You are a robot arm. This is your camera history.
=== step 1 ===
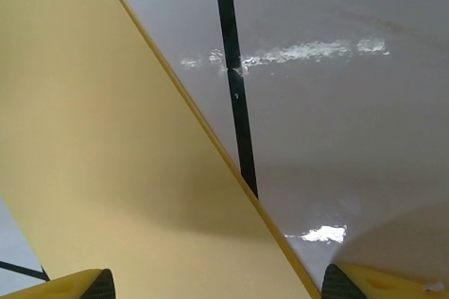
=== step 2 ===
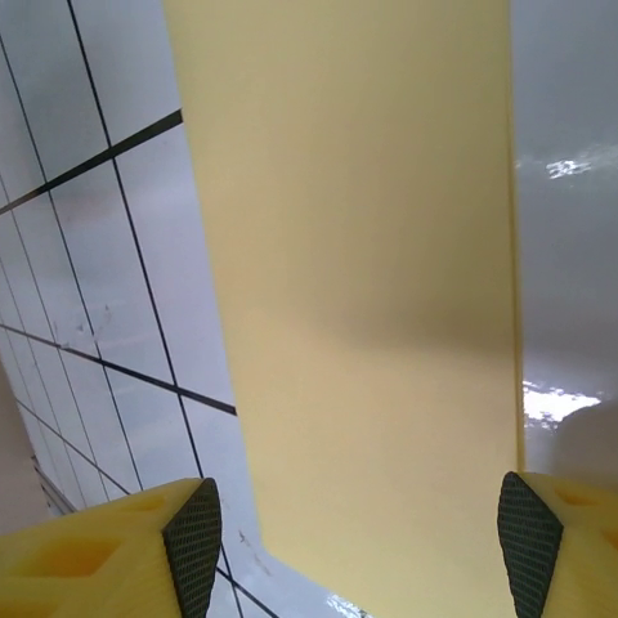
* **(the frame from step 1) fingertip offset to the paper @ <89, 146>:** 41 millimetres left, 19 millimetres up, 40 millimetres forward.
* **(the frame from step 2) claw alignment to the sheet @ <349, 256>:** 2 millimetres left, 32 millimetres up.
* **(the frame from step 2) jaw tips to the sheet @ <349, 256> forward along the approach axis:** 44 millimetres.
